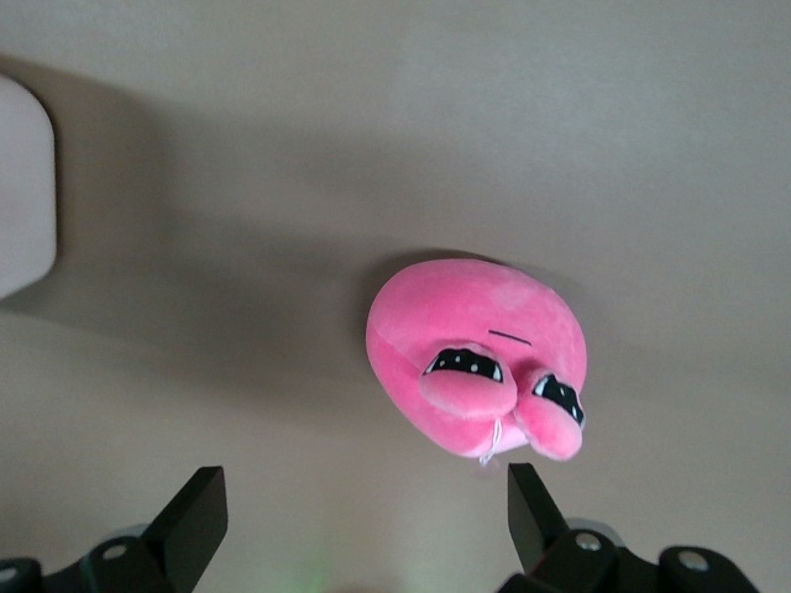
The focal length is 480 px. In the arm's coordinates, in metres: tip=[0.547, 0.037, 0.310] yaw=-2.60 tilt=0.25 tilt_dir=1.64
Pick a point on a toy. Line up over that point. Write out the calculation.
Toy: pixel (475, 358)
Where the gripper would land: (415, 273)
Error right in the picture ~ 0.045 m
Error up in the picture ~ -0.034 m
Picture right, in the arm's axes = (cos(yaw), sin(yaw)) = (cos(-2.60), sin(-2.60)) = (-0.857, -0.516)
Picture up, in the arm's axes = (-sin(yaw), cos(yaw)) = (0.516, -0.857)
Move = error right * picture right + error up * picture up = 0.045 * (-0.857, -0.516) + (-0.034) * (0.516, -0.857) = (-0.056, 0.006) m
Target = tip + move = (0.547, 0.037) + (-0.056, 0.006) = (0.491, 0.043) m
Length of the move = sqrt((-0.056)**2 + 0.006**2) = 0.056 m
Lined up before moving (within 0.02 m)? 0.056 >= 0.02, so no
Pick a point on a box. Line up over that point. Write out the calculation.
Box: pixel (26, 184)
Where the gripper would land: (415, 273)
Error right in the picture ~ -0.333 m
Error up in the picture ~ 0.073 m
Picture right, in the arm's axes = (cos(yaw), sin(yaw)) = (cos(-2.60), sin(-2.60)) = (-0.857, -0.516)
Picture up, in the arm's axes = (-sin(yaw), cos(yaw)) = (0.516, -0.857)
Move = error right * picture right + error up * picture up = -0.333 * (-0.857, -0.516) + 0.073 * (0.516, -0.857) = (0.323, 0.109) m
Target = tip + move = (0.547, 0.037) + (0.323, 0.109) = (0.870, 0.146) m
Length of the move = sqrt(0.323**2 + 0.109**2) = 0.341 m
Lined up before moving (within 0.02 m)? 0.341 >= 0.02, so no
